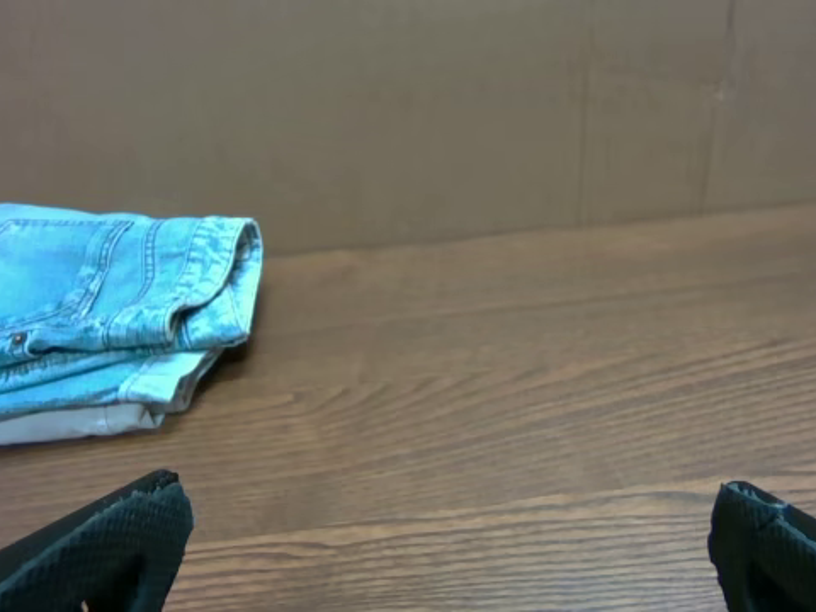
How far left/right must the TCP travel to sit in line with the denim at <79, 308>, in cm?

left 26.9

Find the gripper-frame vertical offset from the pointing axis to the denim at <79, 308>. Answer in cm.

down 10.2

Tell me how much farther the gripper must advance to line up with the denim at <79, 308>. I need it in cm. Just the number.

28.2

